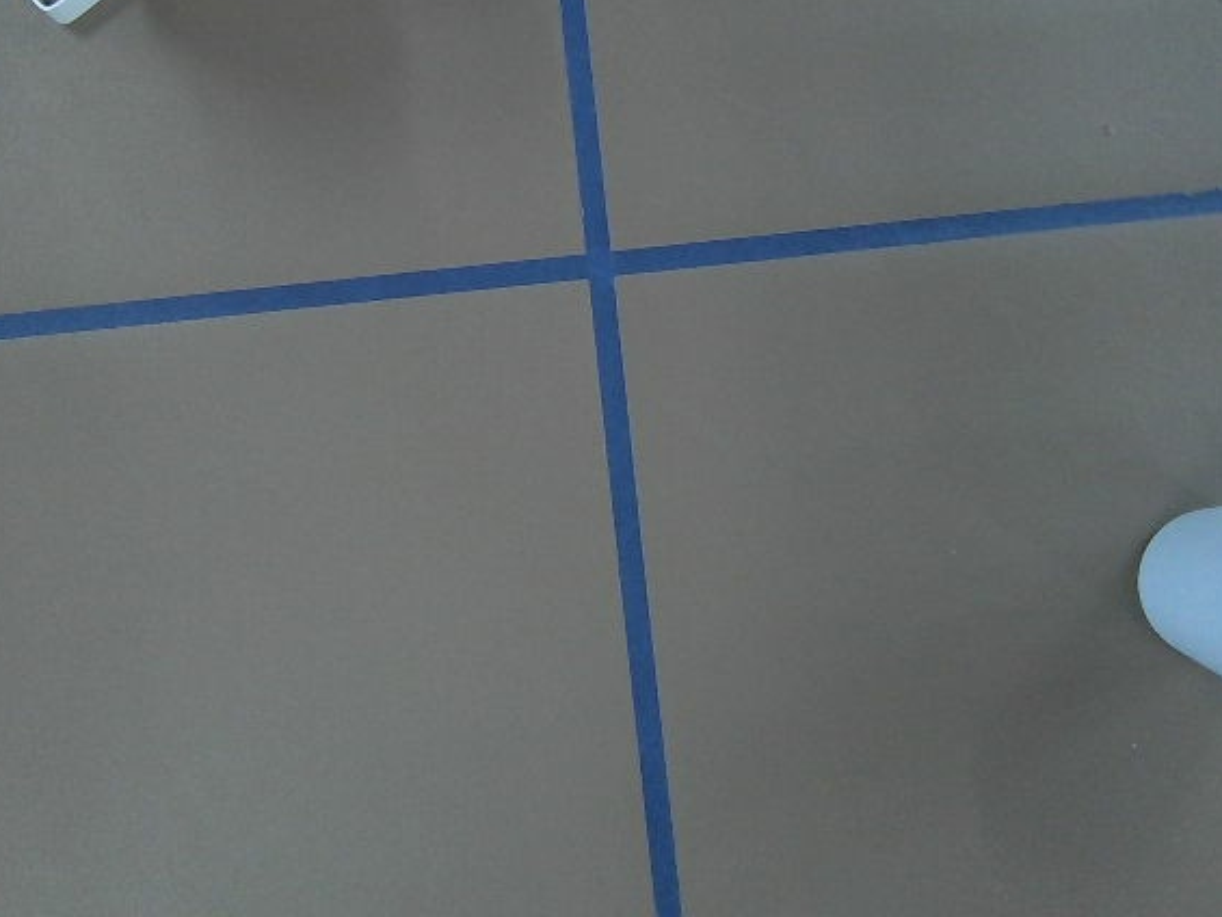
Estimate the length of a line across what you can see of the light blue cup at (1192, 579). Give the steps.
Actual span ≈ 5.6 cm
Edge pixels: (1192, 511), (1192, 660)
Span in pixels = 660 − 511 = 149 px
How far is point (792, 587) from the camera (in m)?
0.395
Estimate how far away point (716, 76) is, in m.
0.400
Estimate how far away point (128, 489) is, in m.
0.399
